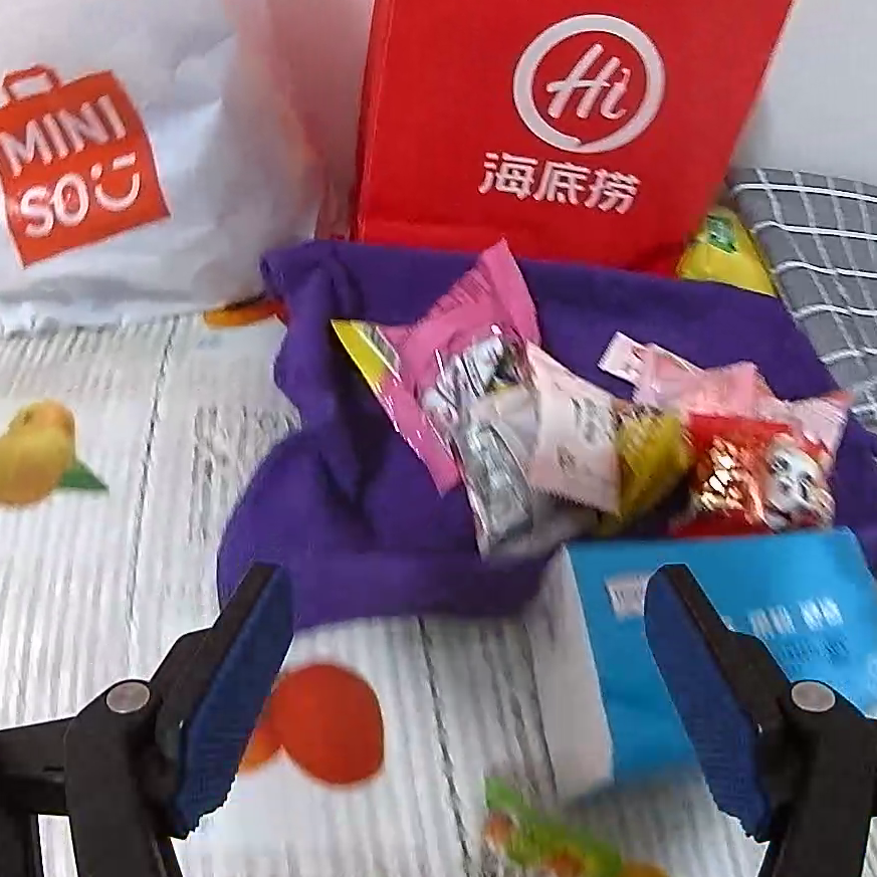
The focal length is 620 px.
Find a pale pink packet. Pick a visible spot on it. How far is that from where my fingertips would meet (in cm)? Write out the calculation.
Where the fingertips would meet: pixel (465, 573), depth ≈ 13.1 cm
Pale pink packet: pixel (460, 353), depth ≈ 27.8 cm
Ahead = object depth - fingertip depth = 27.8 - 13.1 = 14.7 cm
Right of the fingertips ≈ -0.3 cm
Down from the fingertips ≈ -6.2 cm
Total distance = √(ahead² + right² + down²) = √(14.7² + (-0.3)² + (-6.2)²) = 16.0 cm
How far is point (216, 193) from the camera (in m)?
0.273
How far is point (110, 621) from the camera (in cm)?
21.3
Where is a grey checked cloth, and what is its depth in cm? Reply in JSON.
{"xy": [868, 266], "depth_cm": 46.5}
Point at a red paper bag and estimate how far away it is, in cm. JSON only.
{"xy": [572, 39], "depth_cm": 27.3}
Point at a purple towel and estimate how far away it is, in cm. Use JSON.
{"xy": [343, 506], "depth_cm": 24.9}
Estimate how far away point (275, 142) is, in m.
0.287
